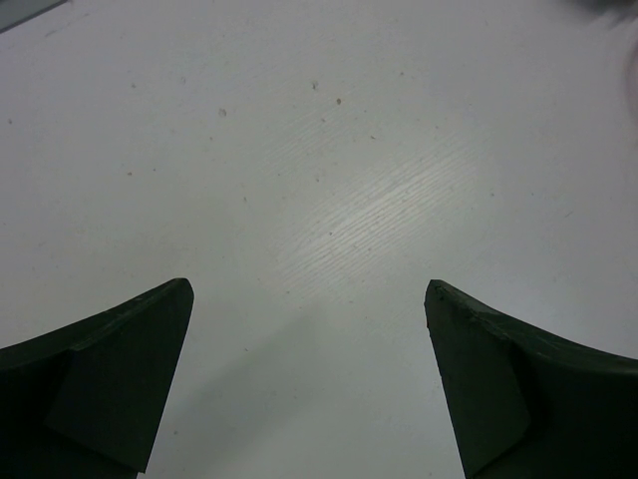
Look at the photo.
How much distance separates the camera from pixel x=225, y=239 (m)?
0.34 metres.
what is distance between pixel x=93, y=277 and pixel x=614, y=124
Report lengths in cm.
52 centimetres.
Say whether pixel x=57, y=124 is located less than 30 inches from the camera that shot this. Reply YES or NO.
YES.
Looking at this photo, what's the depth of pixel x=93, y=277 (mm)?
319 millimetres.
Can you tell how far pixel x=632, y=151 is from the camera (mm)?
393 millimetres.
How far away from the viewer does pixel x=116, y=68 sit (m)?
0.34 metres.
